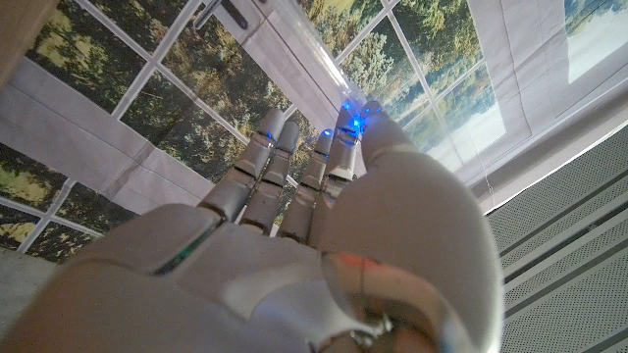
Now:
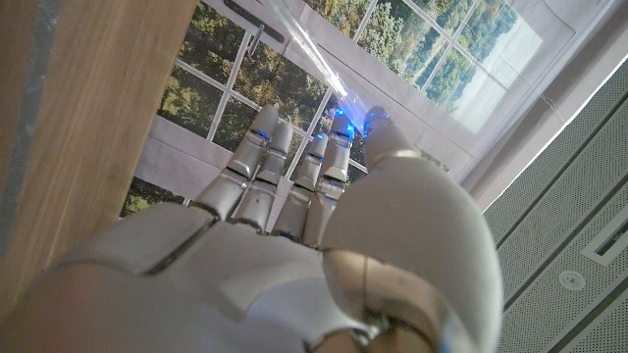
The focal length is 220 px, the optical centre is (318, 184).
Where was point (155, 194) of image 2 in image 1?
[17, 162]
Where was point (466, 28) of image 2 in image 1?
[449, 95]
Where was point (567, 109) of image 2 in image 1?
[500, 197]
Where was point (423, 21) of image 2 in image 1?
[413, 71]
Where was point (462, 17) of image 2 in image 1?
[450, 82]
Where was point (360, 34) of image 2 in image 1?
[344, 58]
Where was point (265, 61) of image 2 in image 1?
[216, 44]
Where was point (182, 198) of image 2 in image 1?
[62, 177]
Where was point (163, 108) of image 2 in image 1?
[38, 50]
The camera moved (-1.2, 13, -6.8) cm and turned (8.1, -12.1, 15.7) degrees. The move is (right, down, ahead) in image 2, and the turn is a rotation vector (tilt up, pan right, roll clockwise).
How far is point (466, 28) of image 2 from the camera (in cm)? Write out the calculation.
Same point in image 1: (449, 95)
Lens distortion: small, but non-square pixels can throw off triangulation
Estimated depth: about 48.8 cm
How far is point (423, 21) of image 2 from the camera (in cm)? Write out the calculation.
Same point in image 1: (413, 71)
Lens distortion: small, but non-square pixels can throw off triangulation
Estimated depth: about 47.3 cm
